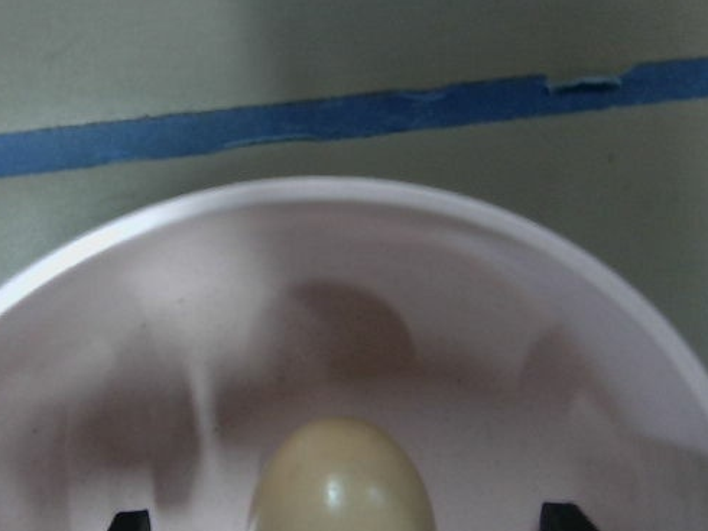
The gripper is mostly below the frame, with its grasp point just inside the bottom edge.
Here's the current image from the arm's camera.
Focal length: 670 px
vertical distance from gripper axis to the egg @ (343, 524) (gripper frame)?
0.8 cm up
